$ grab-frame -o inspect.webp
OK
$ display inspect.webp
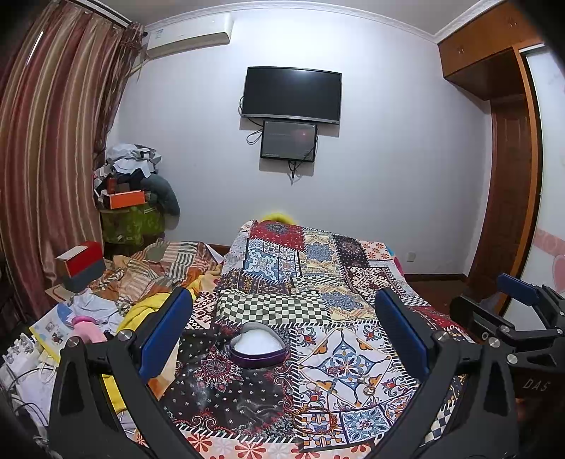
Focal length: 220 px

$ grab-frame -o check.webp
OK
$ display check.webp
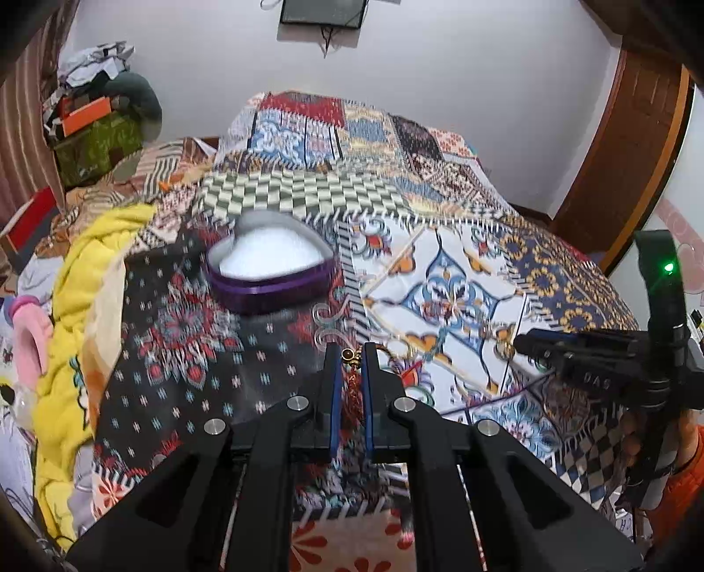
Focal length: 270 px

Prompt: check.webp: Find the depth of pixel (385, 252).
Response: 0.26 meters

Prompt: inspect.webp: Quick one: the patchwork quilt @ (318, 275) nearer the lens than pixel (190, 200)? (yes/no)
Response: yes

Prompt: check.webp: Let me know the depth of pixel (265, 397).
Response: 0.15 meters

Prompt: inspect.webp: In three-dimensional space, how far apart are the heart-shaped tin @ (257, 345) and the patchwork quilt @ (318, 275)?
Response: 0.47 meters

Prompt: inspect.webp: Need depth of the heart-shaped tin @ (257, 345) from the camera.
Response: 0.35 meters

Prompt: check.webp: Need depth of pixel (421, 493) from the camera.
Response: 0.05 meters

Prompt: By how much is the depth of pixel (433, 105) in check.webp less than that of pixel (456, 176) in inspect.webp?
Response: 0.26 meters

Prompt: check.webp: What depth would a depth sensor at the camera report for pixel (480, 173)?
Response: 0.71 meters

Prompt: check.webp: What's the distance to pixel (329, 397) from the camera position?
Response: 0.08 meters

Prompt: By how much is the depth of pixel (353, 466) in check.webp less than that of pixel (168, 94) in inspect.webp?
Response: 1.34 meters

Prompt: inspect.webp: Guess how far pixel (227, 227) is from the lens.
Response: 1.78 meters

